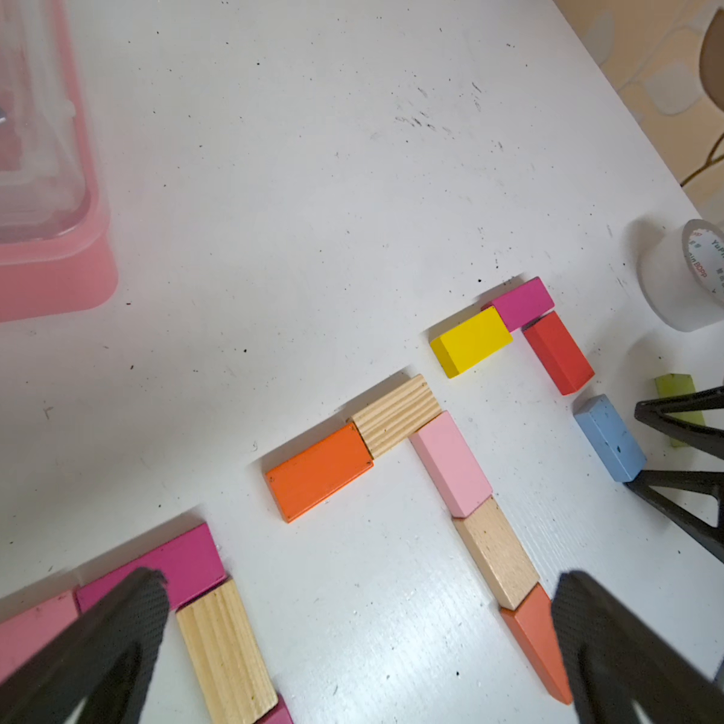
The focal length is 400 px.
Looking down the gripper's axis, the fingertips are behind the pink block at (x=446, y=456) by 14.8 cm.
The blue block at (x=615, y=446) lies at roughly 32.1 cm from the camera.
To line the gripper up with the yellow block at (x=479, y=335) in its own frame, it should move 8.7 cm right and 3.3 cm down.
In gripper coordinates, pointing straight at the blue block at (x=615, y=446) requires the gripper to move down.
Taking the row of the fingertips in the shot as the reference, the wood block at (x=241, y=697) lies below it.
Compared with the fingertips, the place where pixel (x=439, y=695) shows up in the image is lower.
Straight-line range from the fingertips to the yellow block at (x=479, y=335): 23.5 cm.
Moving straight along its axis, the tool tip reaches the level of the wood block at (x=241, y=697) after 4.1 cm.
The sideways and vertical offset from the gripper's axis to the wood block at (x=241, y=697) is 5.8 cm left and 13.2 cm down.
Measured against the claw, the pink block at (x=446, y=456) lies right.
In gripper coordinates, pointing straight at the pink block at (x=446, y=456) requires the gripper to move down.
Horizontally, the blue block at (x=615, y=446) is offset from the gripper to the right.
